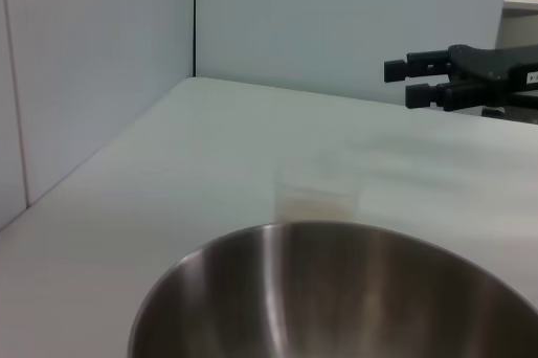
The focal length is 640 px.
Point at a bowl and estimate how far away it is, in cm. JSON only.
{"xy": [299, 289], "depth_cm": 40.5}
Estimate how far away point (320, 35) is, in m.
0.85
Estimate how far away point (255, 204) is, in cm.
60.1
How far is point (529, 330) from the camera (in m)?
0.34
